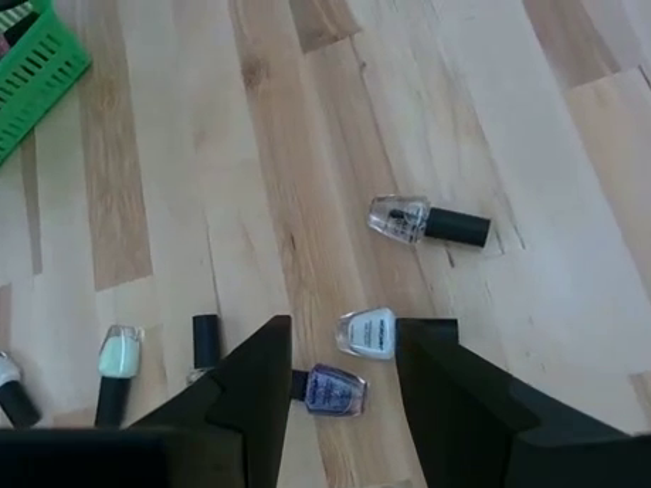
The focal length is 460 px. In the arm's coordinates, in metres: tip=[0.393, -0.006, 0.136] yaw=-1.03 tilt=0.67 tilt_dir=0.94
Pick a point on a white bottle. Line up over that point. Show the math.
White bottle: at (365, 331)
Spot straight below the gripper: (402, 356)
Gap right in the picture ≈ -0.017 m
Gap up in the picture ≈ 0.013 m
Picture right, in the arm's axes = (cos(yaw), sin(yaw)) = (cos(-1.03), sin(-1.03)) = (0.515, -0.857)
Picture up, in the arm's axes = (-sin(yaw), cos(yaw)) = (0.857, 0.515)
Move = gap right × picture right + gap up × picture up = -0.017 × (0.515, -0.857) + 0.013 × (0.857, 0.515) = (0.002, 0.021) m
Target = tip + move = (0.393, -0.006) + (0.002, 0.021) = (0.395, 0.015) m
Distance to move = √(0.002² + 0.021²) = 0.021 m
Lined up before moving (within 0.02 m)? 0.021 ≥ 0.02, so no
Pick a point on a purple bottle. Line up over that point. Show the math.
Purple bottle: at (335, 390)
Spot straight below the gripper: (402, 356)
Gap right in the picture ≈ -0.034 m
Gap up in the picture ≈ -0.017 m
Picture right, in the arm's axes = (cos(yaw), sin(yaw)) = (cos(-1.03), sin(-1.03)) = (0.515, -0.857)
Picture up, in the arm's axes = (-sin(yaw), cos(yaw)) = (0.857, 0.515)
Move = gap right × picture right + gap up × picture up = -0.034 × (0.515, -0.857) + (-0.017) × (0.857, 0.515) = (-0.032, 0.020) m
Target = tip + move = (0.393, -0.006) + (-0.032, 0.020) = (0.361, 0.014) m
Distance to move = √((-0.032)² + 0.020²) = 0.038 m
Lined up before moving (within 0.02 m)? 0.038 ≥ 0.02, so no
